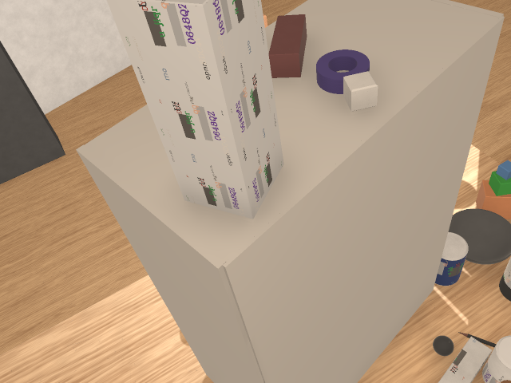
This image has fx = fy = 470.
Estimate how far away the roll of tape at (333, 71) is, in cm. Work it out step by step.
True size ~ 5.0 cm
Edges: (316, 71), (362, 71)
Apparent size = 362 - 316 = 46 px
Distance = focal length * true size / apparent size = 470 * 5.0 / 46 = 51.1 cm
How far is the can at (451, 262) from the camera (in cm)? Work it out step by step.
True size ~ 11.8 cm
Edges: (446, 285), (459, 235)
Apparent size = sqrt((459 - 446)**2 + (285 - 235)**2) = 52 px
Distance = focal length * true size / apparent size = 470 * 11.8 / 52 = 106.7 cm
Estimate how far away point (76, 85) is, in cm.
322.5
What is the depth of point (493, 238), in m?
1.109
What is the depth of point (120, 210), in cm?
54.7
